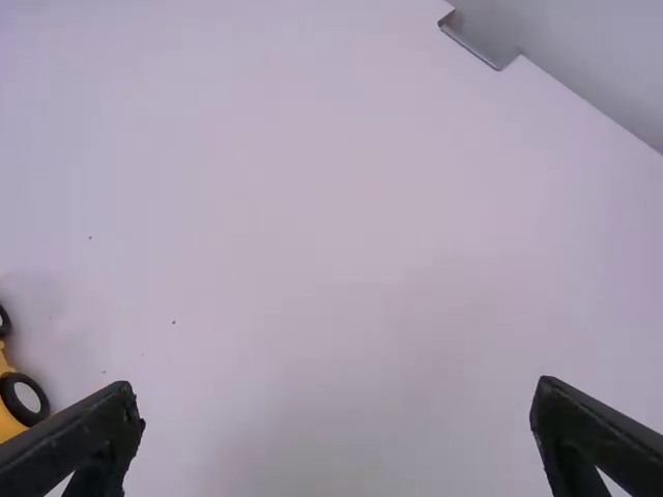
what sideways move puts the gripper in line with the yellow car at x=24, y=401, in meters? left 0.138 meters
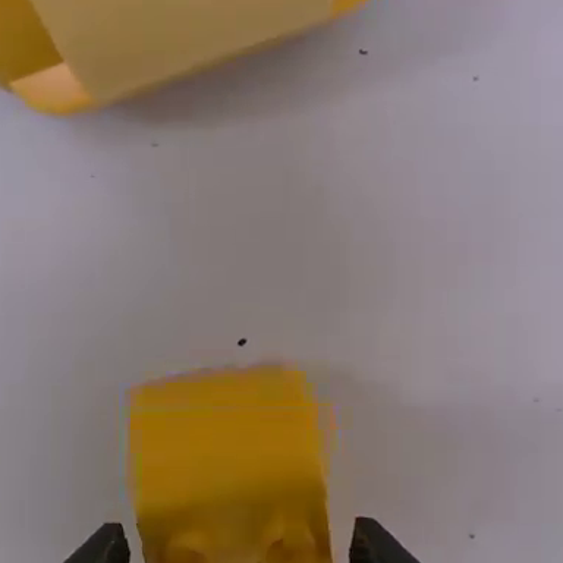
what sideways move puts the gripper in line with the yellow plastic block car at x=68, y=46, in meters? left 0.019 meters
